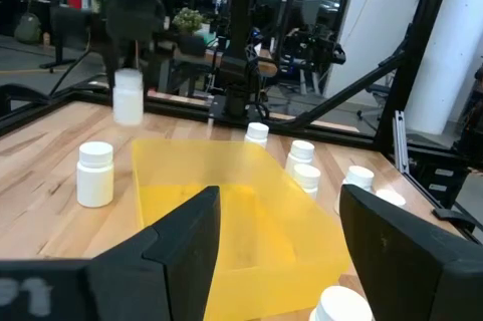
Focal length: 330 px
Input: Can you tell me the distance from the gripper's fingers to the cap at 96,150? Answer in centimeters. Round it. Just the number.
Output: 32
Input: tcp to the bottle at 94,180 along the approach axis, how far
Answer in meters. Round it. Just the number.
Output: 0.24
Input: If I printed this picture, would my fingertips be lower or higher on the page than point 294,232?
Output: Higher.
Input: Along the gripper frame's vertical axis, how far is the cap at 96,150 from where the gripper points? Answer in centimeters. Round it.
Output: down: 8
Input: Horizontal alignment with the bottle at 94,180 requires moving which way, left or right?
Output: left
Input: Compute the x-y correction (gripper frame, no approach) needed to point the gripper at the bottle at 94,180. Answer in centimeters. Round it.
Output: left: 19, then down: 11
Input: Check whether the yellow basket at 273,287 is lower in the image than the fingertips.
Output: Yes.
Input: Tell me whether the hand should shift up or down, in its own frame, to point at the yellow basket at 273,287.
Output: down
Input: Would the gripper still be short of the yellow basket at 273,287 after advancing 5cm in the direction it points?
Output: Yes.
